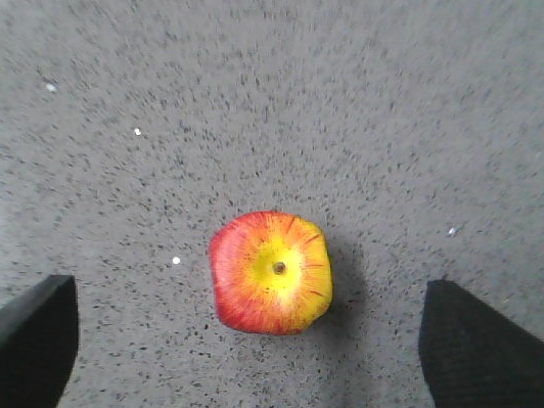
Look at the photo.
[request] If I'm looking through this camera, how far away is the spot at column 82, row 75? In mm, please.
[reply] It's roughly 329mm from the lens.
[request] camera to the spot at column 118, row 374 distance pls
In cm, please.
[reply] It's about 28.6cm away.
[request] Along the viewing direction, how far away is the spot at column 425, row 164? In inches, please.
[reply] About 13.9in.
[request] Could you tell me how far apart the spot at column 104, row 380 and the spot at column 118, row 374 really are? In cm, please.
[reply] It comes to 0.8cm.
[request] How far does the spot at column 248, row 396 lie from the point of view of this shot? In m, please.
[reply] That's 0.294m.
